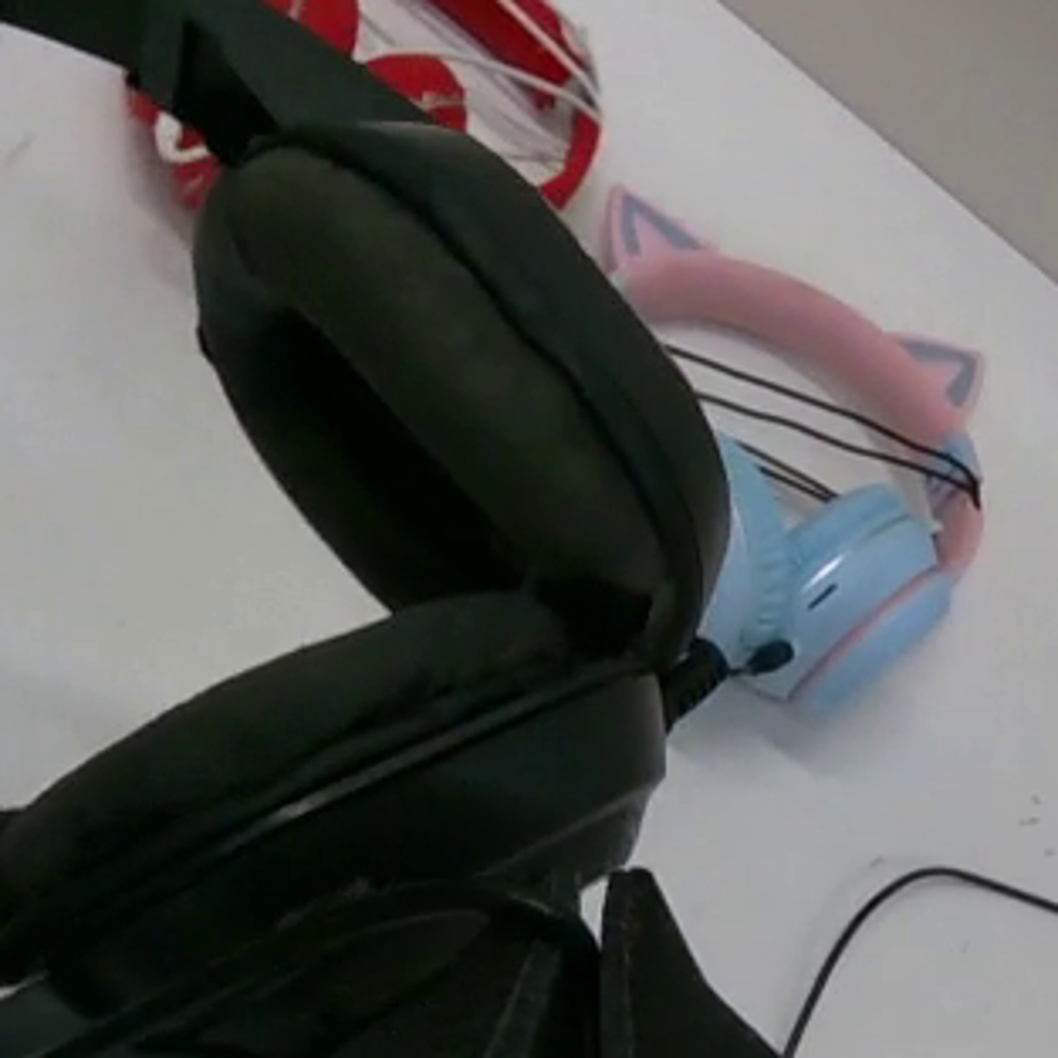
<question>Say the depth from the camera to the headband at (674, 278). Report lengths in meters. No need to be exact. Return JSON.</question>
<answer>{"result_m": 0.52}</answer>
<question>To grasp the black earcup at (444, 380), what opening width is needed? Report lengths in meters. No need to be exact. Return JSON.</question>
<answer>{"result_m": 0.08}</answer>
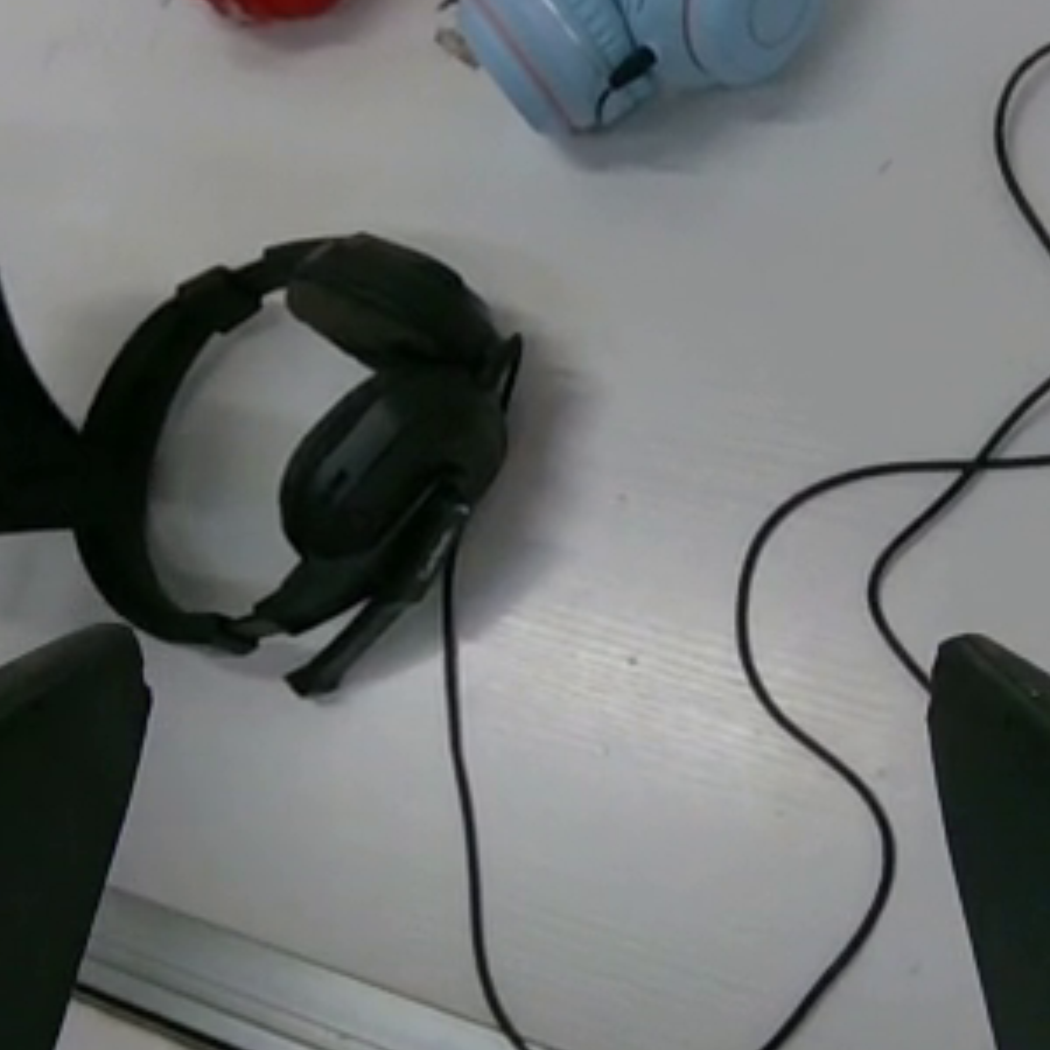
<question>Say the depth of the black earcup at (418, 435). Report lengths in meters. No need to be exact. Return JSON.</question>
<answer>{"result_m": 0.49}</answer>
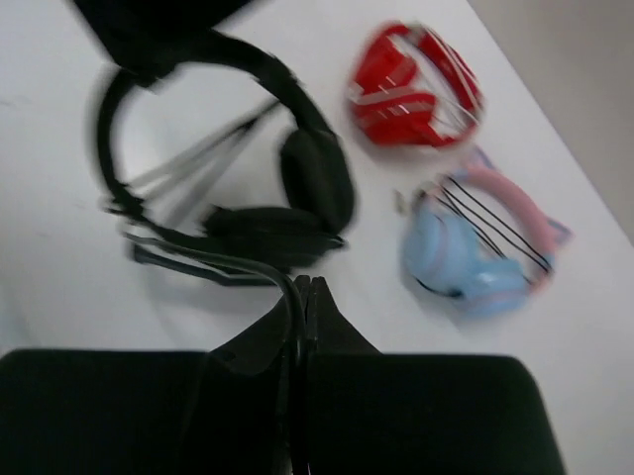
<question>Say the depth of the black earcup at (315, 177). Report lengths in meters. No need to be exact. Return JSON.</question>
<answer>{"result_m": 0.28}</answer>
